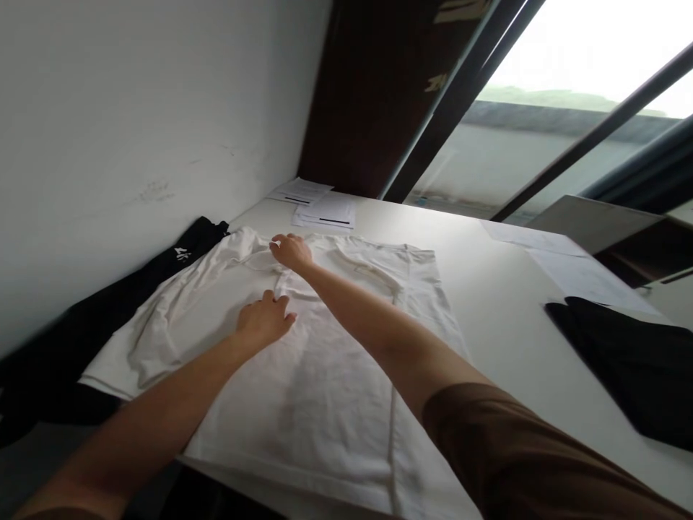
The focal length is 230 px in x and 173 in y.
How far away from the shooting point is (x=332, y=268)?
625 mm

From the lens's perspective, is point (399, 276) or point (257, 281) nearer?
point (257, 281)

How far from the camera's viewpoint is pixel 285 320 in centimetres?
38.9

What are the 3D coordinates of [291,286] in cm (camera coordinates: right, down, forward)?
(-12.6, 8.1, 51.4)

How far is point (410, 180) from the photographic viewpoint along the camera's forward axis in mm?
1997

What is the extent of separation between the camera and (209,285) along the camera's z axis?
44.3cm

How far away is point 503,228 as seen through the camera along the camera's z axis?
115.4 centimetres

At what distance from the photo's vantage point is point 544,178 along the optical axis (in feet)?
6.52

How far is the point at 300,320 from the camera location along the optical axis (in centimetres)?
44.9

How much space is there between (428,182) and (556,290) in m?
2.55

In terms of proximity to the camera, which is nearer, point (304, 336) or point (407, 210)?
point (304, 336)

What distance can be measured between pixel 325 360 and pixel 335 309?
126mm

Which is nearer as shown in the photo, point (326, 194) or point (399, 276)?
point (399, 276)

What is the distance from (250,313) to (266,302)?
0.04 m

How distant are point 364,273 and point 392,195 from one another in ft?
5.54

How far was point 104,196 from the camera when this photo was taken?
12.59 inches

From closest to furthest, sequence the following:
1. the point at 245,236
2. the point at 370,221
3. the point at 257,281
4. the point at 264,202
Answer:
the point at 257,281 → the point at 245,236 → the point at 264,202 → the point at 370,221

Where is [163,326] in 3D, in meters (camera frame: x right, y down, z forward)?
(-0.310, 0.155, 0.317)

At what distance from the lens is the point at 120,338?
10.83 inches

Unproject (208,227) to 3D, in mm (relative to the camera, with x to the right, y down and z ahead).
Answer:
(-355, -115, 516)

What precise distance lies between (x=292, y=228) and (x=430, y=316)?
48.8 centimetres

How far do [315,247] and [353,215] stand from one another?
336mm

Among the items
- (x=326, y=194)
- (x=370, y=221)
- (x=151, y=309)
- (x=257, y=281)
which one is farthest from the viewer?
(x=326, y=194)
